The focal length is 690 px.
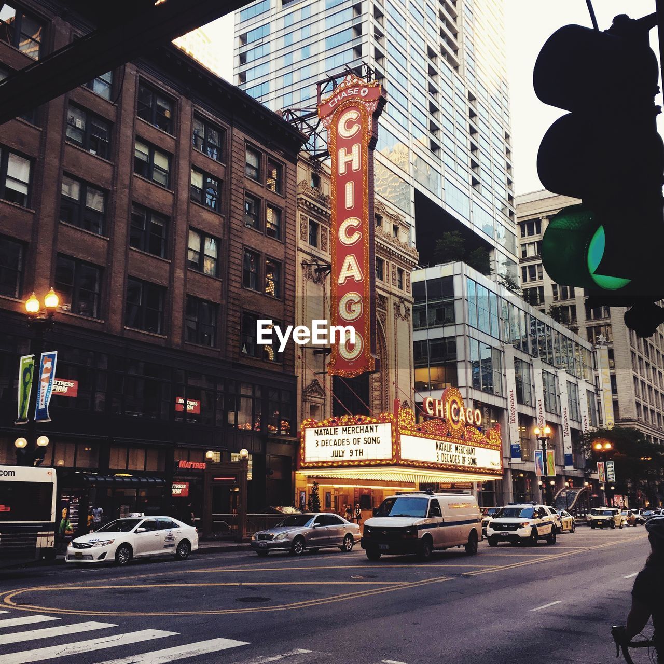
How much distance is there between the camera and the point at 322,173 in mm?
50438

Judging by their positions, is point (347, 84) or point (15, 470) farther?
point (347, 84)

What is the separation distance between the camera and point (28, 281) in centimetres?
2994

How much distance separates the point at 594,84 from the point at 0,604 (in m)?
15.2

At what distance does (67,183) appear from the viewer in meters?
32.7

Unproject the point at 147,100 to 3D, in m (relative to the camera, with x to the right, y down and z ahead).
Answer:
(-9.98, -12.54, 37.62)

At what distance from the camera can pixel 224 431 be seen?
38531mm

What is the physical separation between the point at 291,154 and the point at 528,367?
3963cm

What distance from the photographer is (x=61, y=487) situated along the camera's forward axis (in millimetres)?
29844

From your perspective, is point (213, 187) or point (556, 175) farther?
point (213, 187)

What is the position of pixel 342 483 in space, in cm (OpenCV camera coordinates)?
(67, 951, 4369)

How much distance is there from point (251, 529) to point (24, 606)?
21655mm

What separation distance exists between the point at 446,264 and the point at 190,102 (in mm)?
32365

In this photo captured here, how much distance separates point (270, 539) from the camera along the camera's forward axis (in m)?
26.3

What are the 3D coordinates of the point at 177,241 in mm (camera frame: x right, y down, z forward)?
(-8426, -4926, 37812)

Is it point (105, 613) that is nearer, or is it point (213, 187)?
point (105, 613)

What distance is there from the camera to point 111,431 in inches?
1267

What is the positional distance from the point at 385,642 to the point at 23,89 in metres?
8.77

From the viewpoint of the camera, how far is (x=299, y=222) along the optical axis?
1865 inches

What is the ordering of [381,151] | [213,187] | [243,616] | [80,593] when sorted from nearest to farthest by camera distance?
[243,616] < [80,593] < [213,187] < [381,151]

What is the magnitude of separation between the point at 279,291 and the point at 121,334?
1320 centimetres

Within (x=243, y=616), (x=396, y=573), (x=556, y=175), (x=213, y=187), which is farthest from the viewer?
(x=213, y=187)

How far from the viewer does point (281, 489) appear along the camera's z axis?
42.0 m
